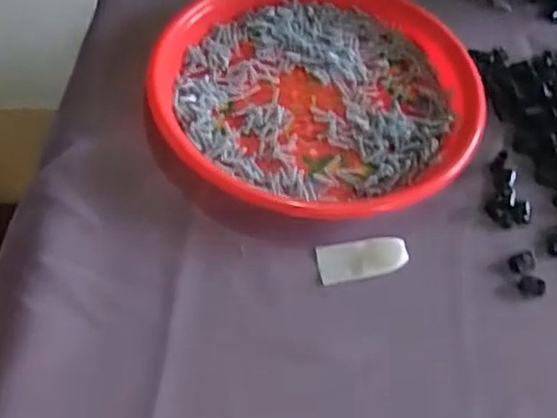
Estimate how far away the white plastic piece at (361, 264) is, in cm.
41.2
